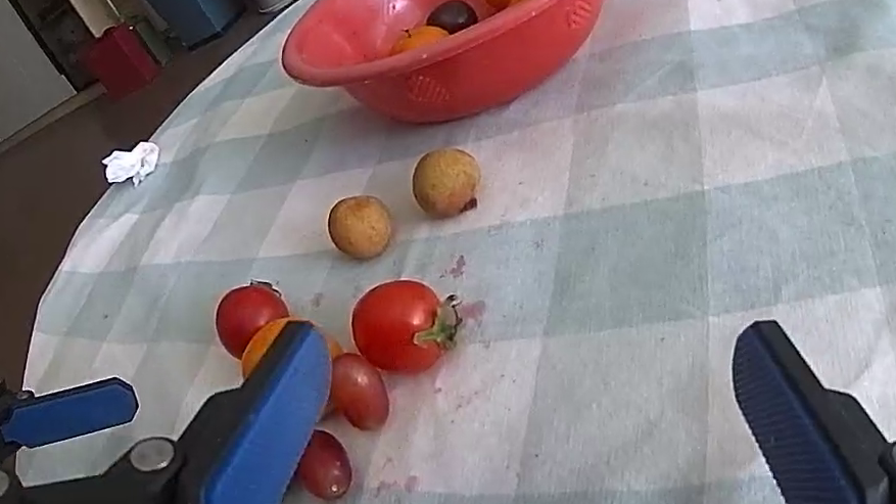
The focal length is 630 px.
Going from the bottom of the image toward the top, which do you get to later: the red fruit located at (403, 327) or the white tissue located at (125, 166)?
The white tissue
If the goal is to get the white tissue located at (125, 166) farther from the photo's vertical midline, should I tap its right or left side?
Right
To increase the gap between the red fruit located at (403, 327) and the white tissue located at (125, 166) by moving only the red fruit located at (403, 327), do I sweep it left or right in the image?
Right
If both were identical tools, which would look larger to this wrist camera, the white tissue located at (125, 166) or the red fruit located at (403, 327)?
The red fruit
